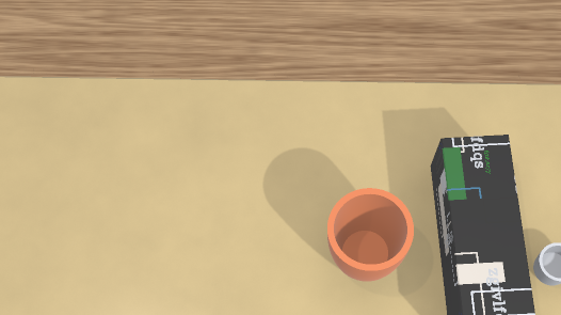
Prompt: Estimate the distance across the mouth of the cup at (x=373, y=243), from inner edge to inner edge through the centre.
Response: Roughly 5 centimetres

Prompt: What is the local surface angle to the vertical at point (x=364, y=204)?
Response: Roughly 3 degrees

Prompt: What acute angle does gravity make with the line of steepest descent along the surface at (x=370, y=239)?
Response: Roughly 90 degrees

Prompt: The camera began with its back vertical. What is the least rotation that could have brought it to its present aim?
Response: Roughly 67 degrees

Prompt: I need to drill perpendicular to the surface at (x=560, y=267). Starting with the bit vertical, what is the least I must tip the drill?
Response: Roughly 0 degrees

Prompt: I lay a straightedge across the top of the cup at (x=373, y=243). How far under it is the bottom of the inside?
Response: Roughly 7 centimetres

